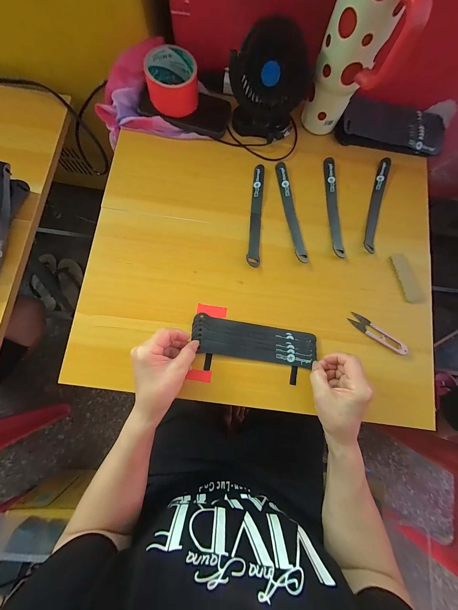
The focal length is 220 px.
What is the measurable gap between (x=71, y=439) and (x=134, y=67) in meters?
1.11

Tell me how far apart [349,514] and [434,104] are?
71.8cm

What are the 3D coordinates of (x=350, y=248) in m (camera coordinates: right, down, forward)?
(0.213, -0.098, 0.386)

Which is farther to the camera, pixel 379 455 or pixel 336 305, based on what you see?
pixel 379 455

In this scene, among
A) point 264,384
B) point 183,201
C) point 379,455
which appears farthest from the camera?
point 379,455

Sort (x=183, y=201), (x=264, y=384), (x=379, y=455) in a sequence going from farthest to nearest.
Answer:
(x=379, y=455), (x=183, y=201), (x=264, y=384)

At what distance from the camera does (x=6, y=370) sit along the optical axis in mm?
612

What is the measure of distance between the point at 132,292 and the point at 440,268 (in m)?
1.13

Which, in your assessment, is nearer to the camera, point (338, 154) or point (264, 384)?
point (264, 384)

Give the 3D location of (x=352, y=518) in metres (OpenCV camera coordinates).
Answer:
(0.166, 0.287, 0.296)

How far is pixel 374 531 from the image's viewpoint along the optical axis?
0.29m

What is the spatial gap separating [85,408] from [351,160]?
1114mm

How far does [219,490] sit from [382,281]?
0.44m

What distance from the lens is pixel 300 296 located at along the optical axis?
1.221 ft

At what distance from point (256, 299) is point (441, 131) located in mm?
478

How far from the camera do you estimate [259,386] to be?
0.35m

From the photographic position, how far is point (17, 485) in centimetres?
82.1

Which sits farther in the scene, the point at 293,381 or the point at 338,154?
the point at 338,154

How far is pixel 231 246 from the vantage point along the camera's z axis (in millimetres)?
382

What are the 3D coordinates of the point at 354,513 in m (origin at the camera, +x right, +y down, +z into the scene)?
(0.169, 0.281, 0.297)

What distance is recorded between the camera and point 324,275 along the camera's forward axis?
0.38 meters

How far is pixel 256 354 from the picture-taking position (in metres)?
0.36

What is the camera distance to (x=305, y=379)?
347 mm
